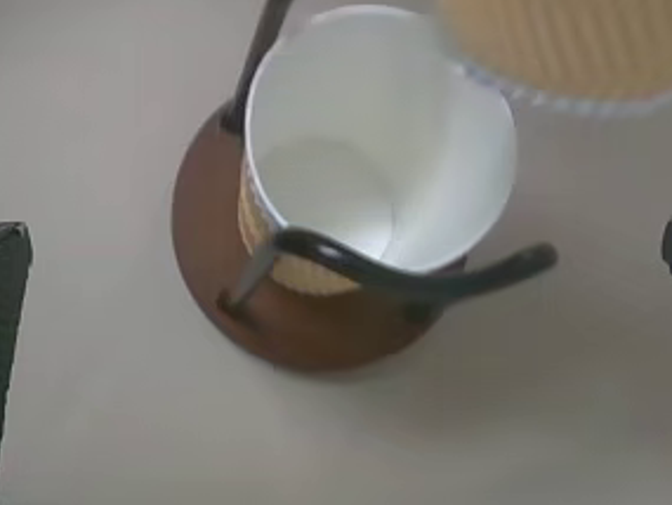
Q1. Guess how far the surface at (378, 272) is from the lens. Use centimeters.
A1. It's 21.6 centimeters away.

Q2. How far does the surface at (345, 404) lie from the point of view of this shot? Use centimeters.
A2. Roughly 33.0 centimeters from the viewpoint.

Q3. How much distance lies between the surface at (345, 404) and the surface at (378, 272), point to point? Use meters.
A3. That's roughly 0.123 meters.

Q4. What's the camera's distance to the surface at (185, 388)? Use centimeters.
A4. Close to 31.9 centimeters.

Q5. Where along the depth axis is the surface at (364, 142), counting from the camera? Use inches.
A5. Its depth is about 12.5 inches.

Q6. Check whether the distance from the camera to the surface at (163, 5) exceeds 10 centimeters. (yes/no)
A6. yes

